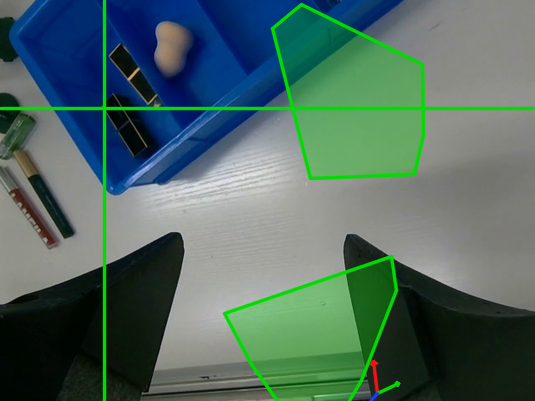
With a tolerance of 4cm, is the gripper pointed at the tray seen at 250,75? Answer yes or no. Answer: Yes
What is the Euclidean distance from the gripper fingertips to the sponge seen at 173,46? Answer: About 27.4cm
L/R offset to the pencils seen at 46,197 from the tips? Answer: 29.4cm to the left
